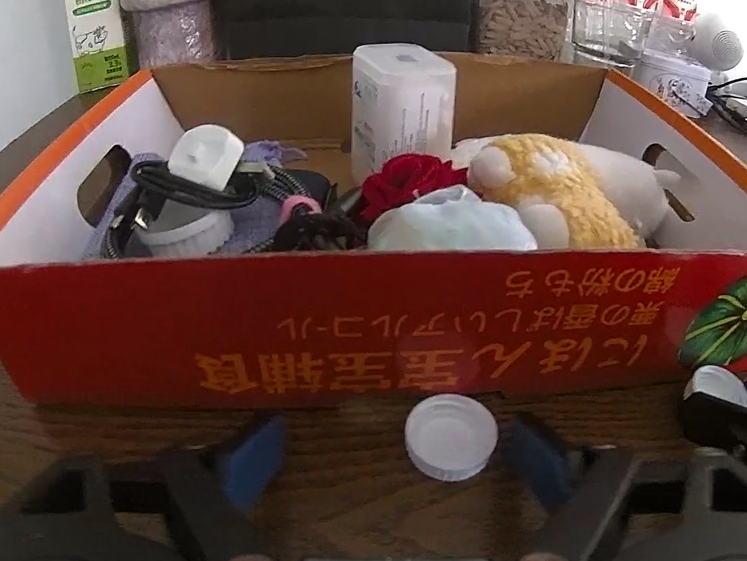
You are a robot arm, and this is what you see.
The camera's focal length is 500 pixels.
When shrinking the frame from the left edge only, which survives the crop longest, the white bottle cap at 450,435 or the yellow plush toy? the yellow plush toy
Which half of the photo, left or right, would you crop off to get rid of the yellow plush toy? right
